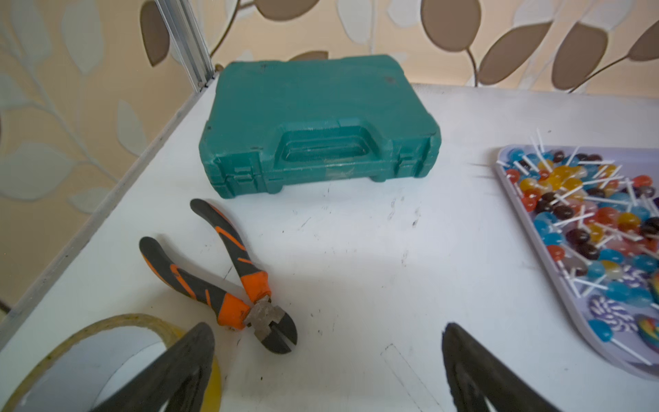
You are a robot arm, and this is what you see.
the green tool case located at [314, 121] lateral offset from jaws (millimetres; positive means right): -15
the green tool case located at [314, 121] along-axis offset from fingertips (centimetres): 19
